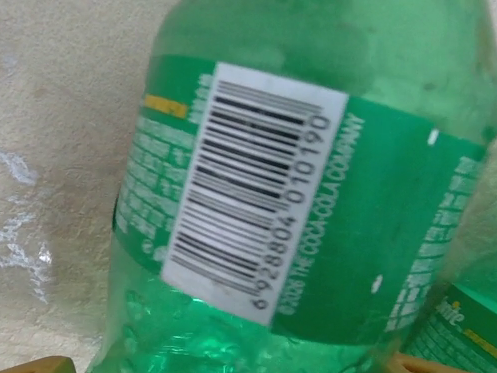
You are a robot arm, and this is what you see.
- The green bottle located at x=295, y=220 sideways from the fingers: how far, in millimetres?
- right by 12 millimetres
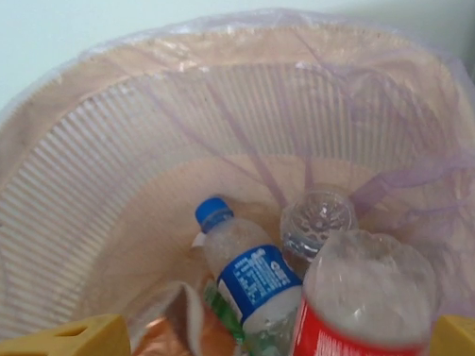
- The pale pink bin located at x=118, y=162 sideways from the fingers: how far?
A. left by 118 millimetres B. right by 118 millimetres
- A. left by 118 millimetres
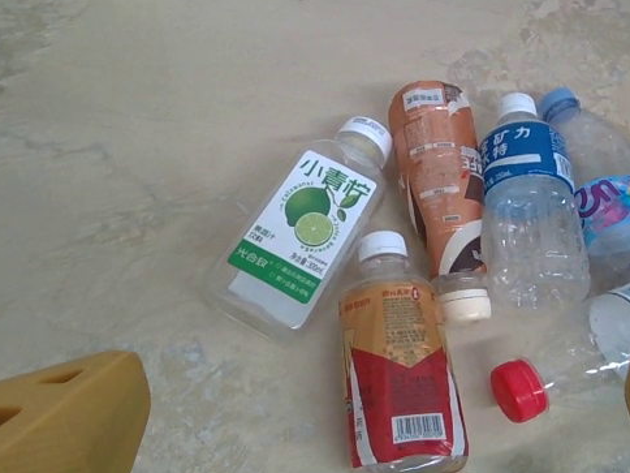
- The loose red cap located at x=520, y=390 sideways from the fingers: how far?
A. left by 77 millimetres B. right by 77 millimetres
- B. right by 77 millimetres
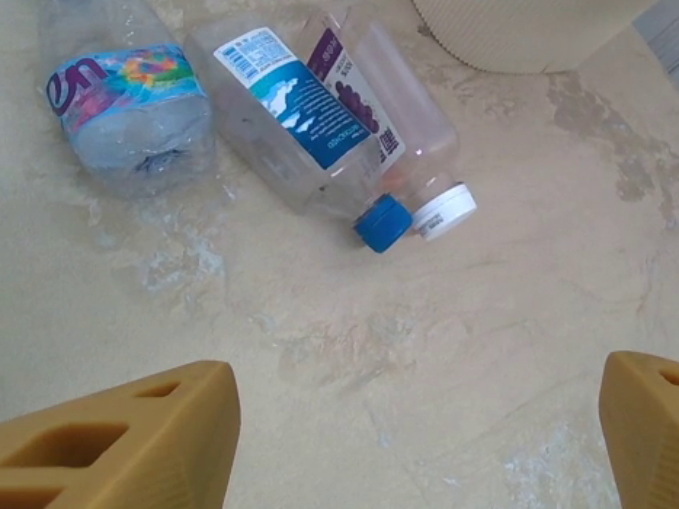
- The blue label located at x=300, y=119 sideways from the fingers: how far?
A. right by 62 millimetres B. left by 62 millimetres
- B. left by 62 millimetres
